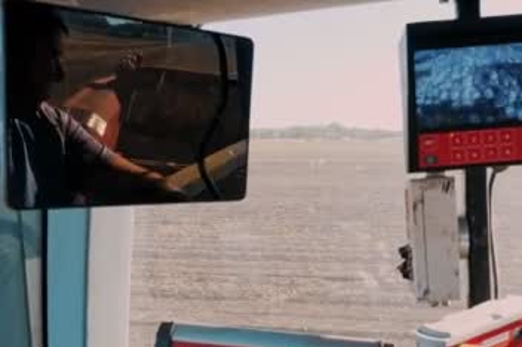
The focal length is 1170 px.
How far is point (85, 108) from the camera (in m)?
1.071
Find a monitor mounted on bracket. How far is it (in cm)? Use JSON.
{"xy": [485, 91], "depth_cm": 122.6}
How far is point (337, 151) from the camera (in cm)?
135.3
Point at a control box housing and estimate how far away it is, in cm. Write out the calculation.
Pixel: (433, 239)
Opposite edges: (429, 177), (439, 304)
Apparent size = √((439 - 429)² + (304 - 177)²) = 127 px
Real size ≈ 13.6 cm
Depth = focal length × real size / apparent size = 1170 × 13.6 / 127 = 125.3 cm
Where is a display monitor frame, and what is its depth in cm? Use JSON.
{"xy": [493, 131], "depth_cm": 123.7}
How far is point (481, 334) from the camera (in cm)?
106.8
